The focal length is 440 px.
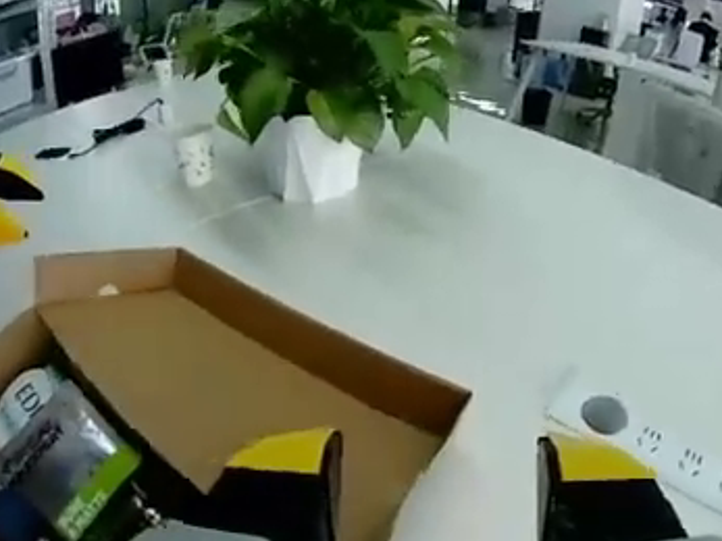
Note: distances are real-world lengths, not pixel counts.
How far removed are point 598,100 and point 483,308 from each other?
13.756ft

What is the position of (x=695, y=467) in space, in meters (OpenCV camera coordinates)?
(0.248, 0.163, 0.242)

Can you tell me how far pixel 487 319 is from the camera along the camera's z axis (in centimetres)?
40.0

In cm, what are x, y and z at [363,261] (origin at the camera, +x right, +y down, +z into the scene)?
(0.2, -1.0, 48.0)

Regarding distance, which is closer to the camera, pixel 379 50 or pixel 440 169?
pixel 379 50

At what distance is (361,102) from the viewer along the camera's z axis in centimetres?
46.3

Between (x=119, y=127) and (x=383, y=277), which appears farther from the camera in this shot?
(x=119, y=127)

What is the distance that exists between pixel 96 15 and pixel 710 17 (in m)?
8.635

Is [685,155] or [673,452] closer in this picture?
[673,452]

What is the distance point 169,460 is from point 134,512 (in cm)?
5.1

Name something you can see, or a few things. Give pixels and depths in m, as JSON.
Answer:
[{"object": "power strip", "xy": [698, 479], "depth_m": 0.233}]

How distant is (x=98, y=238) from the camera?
518 mm

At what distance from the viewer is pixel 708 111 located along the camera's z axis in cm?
63.0

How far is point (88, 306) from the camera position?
1.010 ft

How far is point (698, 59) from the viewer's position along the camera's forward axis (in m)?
3.317

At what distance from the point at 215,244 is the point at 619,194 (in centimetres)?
61.6

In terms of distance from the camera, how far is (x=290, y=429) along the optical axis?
0.267m

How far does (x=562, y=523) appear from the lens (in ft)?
0.216
